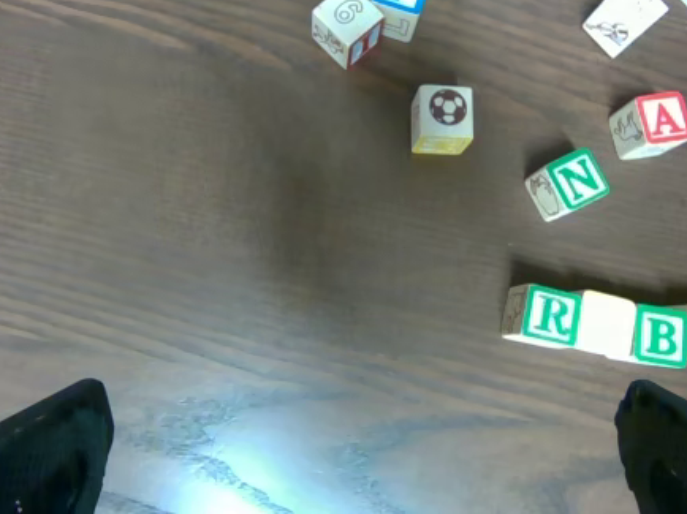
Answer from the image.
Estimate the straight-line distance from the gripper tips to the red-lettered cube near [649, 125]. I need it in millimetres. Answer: 275 mm
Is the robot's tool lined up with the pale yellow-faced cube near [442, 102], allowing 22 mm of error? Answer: no
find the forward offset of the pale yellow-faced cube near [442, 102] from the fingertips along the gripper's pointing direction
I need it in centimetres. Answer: 21.5 cm
